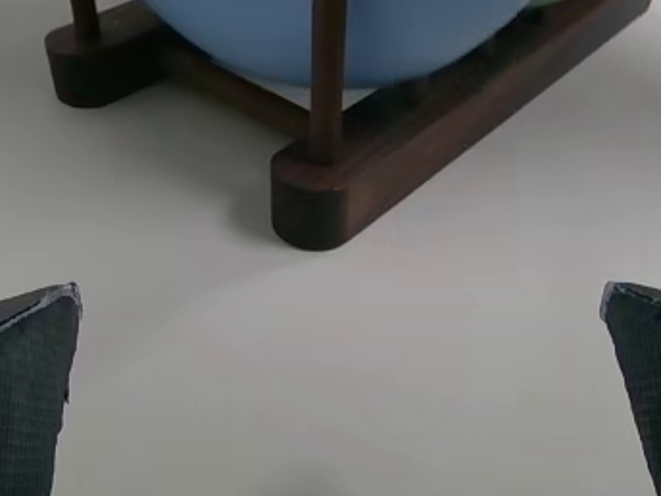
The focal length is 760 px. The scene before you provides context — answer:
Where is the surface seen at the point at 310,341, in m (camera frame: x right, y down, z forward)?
(-0.005, 0.021, 0.174)

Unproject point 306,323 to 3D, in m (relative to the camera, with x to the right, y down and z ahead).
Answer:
(-0.006, 0.018, 0.178)

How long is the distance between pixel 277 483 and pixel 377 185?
89 millimetres

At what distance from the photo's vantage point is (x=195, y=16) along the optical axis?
0.215 meters

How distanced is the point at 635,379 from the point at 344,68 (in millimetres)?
121

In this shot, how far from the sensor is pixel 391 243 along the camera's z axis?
20.3 cm

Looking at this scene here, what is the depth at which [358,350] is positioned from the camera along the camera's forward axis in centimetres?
17.2

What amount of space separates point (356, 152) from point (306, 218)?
23 millimetres

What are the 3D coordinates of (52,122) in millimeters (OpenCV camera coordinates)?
(-90, -41, 238)

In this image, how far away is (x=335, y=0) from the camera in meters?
0.170

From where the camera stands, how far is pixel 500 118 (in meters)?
0.248

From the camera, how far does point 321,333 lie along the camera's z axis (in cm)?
17.6

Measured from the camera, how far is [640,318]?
0.318ft

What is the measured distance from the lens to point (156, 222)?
20.3 cm

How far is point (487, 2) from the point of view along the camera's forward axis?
0.181m

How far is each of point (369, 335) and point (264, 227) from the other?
47mm

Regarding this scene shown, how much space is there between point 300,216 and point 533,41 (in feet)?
0.375

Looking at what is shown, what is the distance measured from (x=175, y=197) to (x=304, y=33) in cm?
5.8
